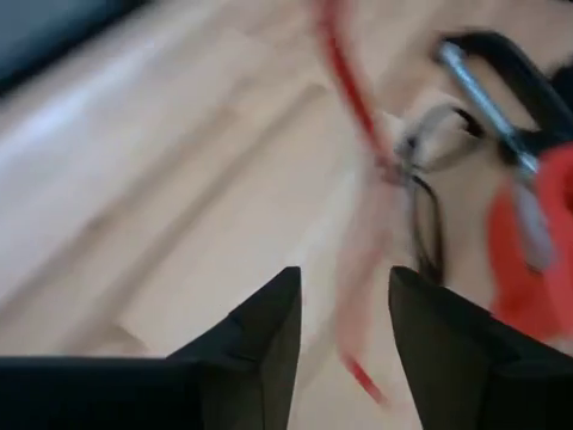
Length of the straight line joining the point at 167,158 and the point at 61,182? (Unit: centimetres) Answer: 7.5 centimeters
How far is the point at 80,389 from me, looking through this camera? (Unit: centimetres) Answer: 3.6 centimeters
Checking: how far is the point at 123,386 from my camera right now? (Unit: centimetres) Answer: 3.5 centimeters
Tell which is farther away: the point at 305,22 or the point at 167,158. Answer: The point at 305,22
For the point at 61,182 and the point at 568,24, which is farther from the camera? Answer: The point at 568,24
